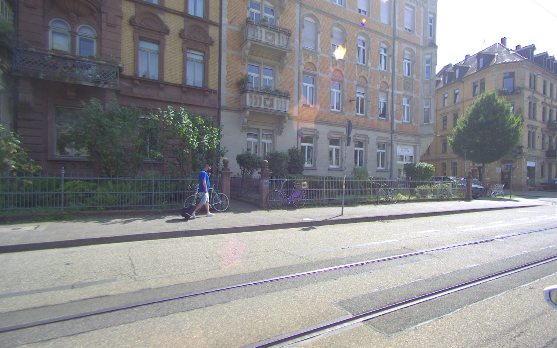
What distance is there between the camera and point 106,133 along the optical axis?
972 centimetres

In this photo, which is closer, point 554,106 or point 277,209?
point 277,209

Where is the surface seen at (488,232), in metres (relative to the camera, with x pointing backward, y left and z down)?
(-7.86, -5.74, 1.50)

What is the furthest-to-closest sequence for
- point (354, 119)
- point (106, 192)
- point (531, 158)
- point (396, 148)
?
1. point (531, 158)
2. point (396, 148)
3. point (354, 119)
4. point (106, 192)

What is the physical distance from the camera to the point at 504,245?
21.2 ft

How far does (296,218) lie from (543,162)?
161 ft

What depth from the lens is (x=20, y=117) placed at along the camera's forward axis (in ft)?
40.1

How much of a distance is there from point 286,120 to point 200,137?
8.23 m

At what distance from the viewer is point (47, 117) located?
501 inches

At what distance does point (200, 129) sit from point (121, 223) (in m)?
4.68

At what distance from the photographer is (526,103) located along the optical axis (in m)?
37.1

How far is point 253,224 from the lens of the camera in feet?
27.6

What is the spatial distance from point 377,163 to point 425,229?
16176 mm

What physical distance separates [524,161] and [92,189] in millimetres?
46379

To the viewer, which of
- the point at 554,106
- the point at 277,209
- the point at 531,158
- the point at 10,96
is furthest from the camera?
the point at 554,106

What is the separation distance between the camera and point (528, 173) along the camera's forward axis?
3787 centimetres

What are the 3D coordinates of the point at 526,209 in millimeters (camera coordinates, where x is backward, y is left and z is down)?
(-13700, -11819, 1543)

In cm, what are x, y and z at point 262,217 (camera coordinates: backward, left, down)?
(-929, 57, 128)

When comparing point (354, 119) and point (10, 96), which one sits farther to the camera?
point (354, 119)

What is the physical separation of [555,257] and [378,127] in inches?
729

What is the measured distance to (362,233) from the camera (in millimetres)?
7661

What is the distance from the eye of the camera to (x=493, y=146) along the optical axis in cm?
2476

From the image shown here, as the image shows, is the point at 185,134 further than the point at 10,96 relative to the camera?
No
